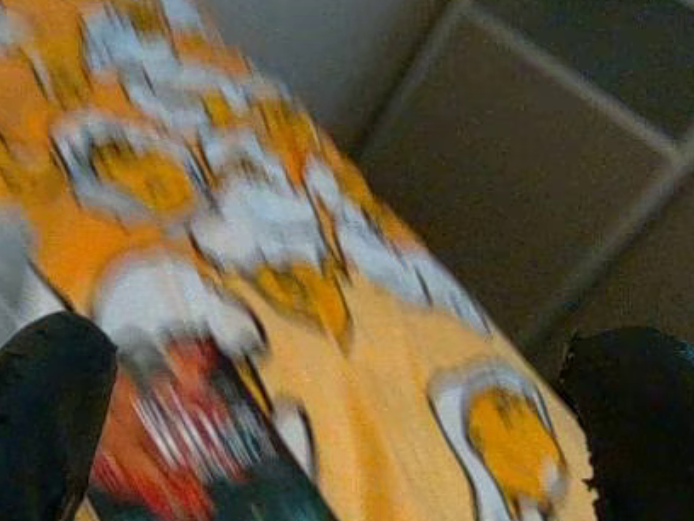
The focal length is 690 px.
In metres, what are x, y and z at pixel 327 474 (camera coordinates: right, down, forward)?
(-0.012, 0.130, 0.414)

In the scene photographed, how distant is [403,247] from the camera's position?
2.428ft

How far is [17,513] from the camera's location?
6.4 cm

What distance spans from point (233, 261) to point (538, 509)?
29.4 cm

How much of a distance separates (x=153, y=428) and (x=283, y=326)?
0.16m

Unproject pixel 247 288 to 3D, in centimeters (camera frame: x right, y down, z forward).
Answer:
(-7.7, 2.2, 52.4)

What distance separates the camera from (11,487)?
6.4 cm

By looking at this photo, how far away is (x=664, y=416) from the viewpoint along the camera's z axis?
82 millimetres

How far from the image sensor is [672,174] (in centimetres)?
109.4

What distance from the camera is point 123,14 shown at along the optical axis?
2.923ft

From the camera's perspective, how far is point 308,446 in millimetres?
423

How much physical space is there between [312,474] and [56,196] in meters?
0.29

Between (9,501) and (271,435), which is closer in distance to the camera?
(9,501)

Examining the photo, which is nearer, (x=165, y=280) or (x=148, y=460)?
(x=148, y=460)

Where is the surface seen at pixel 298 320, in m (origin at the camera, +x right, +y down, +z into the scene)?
(-0.038, 0.047, 0.526)

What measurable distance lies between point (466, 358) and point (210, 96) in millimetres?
434

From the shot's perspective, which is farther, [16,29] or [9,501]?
[16,29]

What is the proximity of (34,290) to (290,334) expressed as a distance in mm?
180

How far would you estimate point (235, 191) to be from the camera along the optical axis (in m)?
0.65

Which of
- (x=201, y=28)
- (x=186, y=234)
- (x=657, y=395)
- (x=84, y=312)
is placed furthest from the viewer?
(x=201, y=28)

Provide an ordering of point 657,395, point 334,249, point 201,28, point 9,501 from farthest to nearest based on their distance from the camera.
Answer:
1. point 201,28
2. point 334,249
3. point 657,395
4. point 9,501

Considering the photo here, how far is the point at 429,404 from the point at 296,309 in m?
0.12

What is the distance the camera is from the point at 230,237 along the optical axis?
1.894 ft
